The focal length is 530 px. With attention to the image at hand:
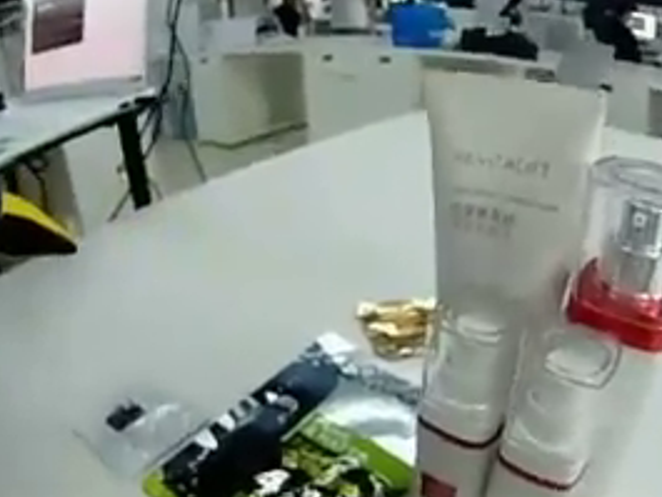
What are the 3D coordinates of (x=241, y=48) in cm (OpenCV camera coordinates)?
(-60.2, -137.7, 340.6)

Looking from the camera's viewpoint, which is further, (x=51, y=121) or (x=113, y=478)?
(x=51, y=121)

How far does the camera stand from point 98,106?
628mm

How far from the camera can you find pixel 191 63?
355.3 cm

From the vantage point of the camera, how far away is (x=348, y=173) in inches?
27.52

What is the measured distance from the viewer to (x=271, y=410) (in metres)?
0.290

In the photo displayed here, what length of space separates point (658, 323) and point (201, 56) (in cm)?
377.0

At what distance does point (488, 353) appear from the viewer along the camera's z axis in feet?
0.505

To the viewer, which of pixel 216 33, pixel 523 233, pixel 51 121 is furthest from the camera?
pixel 216 33

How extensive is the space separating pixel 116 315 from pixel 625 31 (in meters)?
4.387

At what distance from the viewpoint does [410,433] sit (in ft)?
0.881

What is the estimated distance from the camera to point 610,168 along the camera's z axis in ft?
0.471

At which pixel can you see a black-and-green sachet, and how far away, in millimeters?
(283, 468), 250 millimeters

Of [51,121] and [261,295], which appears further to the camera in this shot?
[51,121]

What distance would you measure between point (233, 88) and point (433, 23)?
152.4cm

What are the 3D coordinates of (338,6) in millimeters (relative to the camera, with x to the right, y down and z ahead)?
(58, -1898, 3825)

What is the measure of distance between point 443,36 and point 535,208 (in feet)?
8.976

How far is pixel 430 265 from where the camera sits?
0.448 meters
